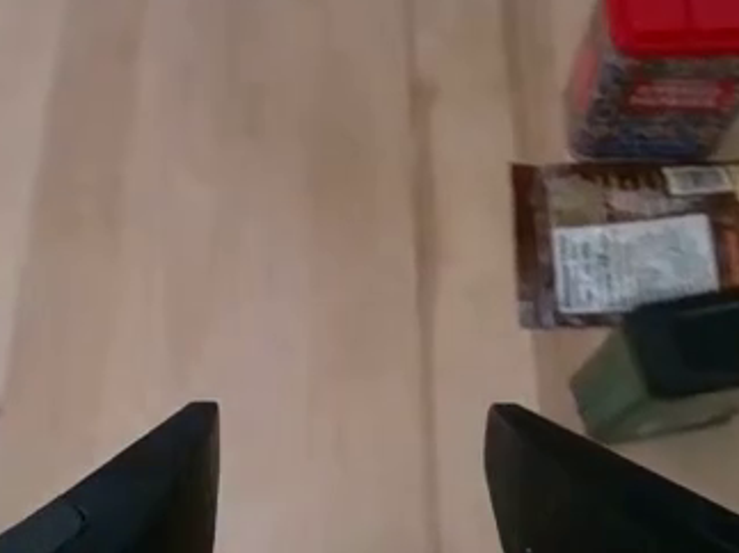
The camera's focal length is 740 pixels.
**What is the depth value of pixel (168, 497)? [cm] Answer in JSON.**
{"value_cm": 7.3}

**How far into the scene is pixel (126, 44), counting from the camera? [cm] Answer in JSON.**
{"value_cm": 38.9}

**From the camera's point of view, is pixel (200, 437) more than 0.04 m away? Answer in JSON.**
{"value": true}

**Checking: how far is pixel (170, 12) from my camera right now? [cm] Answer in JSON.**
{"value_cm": 39.7}

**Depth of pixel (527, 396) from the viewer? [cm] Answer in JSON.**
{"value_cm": 31.2}

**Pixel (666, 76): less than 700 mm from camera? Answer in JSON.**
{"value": true}

